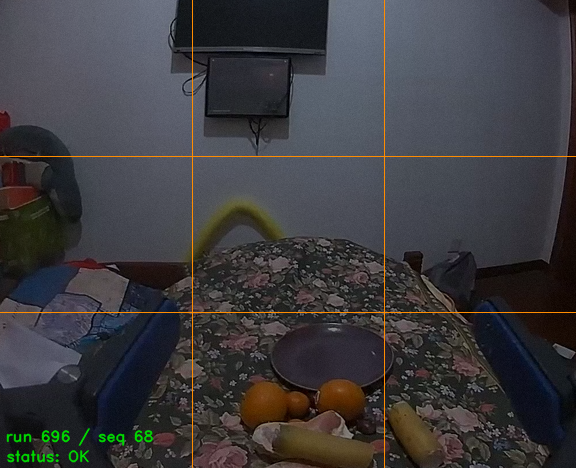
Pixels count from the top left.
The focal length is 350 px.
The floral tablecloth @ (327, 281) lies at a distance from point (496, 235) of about 173 centimetres.
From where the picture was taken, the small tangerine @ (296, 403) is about 44 centimetres away.
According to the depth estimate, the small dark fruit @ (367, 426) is 40 centimetres from the camera.
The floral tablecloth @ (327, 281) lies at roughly 86 centimetres from the camera.
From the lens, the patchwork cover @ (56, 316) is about 86 centimetres away.
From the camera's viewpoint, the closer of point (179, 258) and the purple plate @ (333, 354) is the purple plate @ (333, 354).
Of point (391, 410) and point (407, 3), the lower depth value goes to point (391, 410).
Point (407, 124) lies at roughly 174 centimetres from the camera.
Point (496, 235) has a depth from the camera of 204 centimetres.
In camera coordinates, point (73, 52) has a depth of 143 centimetres.
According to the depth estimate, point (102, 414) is 7 centimetres from the camera.
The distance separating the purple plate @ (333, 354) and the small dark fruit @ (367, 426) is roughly 18 centimetres.
